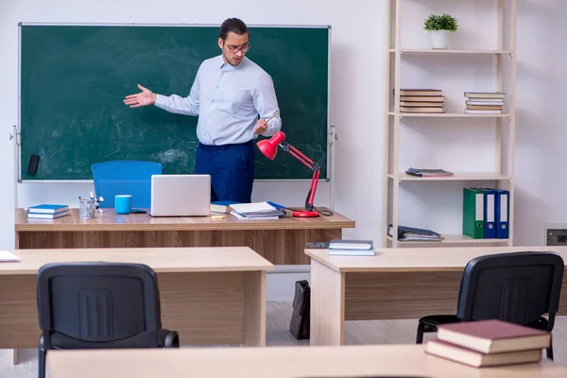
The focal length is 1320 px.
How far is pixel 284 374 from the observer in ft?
10.0

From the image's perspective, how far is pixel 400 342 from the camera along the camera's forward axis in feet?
25.8

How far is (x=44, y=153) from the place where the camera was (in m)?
9.20

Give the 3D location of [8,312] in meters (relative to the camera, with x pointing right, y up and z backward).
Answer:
(-1.25, -0.56, -6.01)

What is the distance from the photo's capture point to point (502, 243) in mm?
10161

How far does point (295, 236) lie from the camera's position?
7354 mm

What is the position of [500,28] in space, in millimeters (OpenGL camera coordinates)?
(1648, 1217, -10056)

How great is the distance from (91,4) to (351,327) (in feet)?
9.75

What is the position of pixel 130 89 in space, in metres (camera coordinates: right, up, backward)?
(-1.08, 0.70, -9.33)

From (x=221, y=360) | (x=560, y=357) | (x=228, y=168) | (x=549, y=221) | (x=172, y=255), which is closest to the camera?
(x=221, y=360)

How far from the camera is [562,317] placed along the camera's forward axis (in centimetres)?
908

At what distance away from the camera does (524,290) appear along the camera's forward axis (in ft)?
16.2

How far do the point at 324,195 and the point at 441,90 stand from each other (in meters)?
1.19

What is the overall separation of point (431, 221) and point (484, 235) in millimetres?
549

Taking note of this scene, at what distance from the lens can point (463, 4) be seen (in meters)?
10.0

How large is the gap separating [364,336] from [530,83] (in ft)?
10.3

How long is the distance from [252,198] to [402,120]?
130 centimetres

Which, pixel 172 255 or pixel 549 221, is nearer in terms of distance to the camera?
pixel 172 255

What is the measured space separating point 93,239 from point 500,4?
169 inches

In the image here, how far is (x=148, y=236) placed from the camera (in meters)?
7.15

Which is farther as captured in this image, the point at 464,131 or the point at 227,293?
the point at 464,131

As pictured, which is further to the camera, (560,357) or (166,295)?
(560,357)

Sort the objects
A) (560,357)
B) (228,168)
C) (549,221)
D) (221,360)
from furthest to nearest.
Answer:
(549,221), (228,168), (560,357), (221,360)
